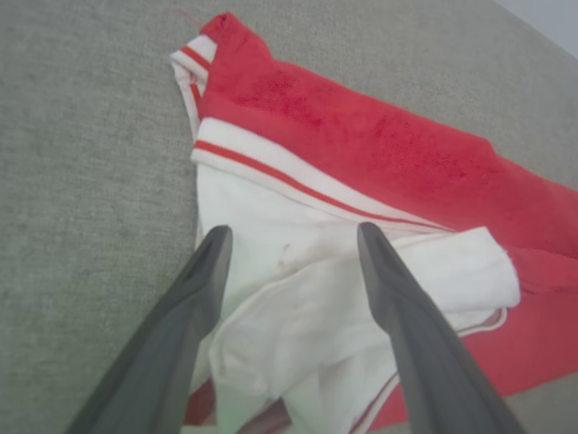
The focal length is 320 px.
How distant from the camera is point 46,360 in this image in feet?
0.35

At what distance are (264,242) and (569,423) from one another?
247 millimetres

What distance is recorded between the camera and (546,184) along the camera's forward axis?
20.4 centimetres

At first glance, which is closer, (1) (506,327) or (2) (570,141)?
(1) (506,327)

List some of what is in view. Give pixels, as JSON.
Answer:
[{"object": "loose white sleeve", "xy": [285, 314]}]

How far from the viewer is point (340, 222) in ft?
0.50

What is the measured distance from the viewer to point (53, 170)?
0.12 m

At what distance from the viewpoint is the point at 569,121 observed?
0.31 m

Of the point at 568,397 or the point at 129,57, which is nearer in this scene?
the point at 129,57

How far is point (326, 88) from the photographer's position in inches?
6.43

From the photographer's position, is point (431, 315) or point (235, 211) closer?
point (431, 315)

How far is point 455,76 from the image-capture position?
244 millimetres

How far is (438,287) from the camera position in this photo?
14.8 centimetres

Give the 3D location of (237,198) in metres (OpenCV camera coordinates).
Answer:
(-0.022, -0.008, 0.140)

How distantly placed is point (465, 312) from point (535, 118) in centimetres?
22.7

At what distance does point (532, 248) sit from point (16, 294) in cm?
26.8

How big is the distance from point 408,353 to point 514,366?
0.575 feet

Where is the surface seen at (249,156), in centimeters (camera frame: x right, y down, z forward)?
(-1.8, -2.7, 14.4)
